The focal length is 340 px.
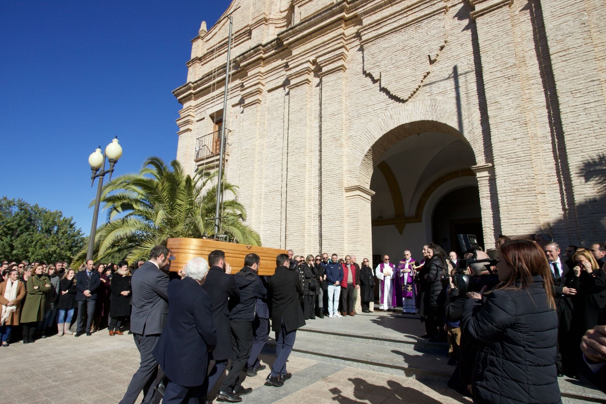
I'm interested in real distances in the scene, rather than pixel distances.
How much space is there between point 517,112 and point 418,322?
576 cm

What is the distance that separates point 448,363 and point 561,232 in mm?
4875

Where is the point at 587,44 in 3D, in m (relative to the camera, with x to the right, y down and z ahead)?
(6.63, -3.67, 8.02)

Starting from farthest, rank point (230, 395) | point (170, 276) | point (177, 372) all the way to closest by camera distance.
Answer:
point (170, 276) > point (230, 395) > point (177, 372)

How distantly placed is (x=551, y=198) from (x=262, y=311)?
7.24 m

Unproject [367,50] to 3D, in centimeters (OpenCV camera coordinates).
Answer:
(223, -523, 1182)

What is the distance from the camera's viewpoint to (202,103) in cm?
1715

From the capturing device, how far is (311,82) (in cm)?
1300

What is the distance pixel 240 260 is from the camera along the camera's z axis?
717 cm

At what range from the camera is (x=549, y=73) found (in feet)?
27.8

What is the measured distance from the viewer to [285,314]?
4571 millimetres

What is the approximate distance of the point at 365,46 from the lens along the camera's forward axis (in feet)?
39.0

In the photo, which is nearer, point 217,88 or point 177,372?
point 177,372

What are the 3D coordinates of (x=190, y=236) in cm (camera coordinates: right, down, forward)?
(-356, 108, 1058)

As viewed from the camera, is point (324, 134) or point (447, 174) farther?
point (447, 174)

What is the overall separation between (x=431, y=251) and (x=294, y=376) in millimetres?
3184

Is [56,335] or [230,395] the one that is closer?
[230,395]

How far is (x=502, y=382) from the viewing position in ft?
6.26

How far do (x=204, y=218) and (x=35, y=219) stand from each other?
32.2 m

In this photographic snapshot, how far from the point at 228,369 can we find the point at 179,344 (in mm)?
2844

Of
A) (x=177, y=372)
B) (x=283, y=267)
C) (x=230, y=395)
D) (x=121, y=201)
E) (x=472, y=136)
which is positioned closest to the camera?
(x=177, y=372)

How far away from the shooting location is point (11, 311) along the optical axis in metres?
7.28

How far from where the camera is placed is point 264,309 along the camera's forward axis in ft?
16.3
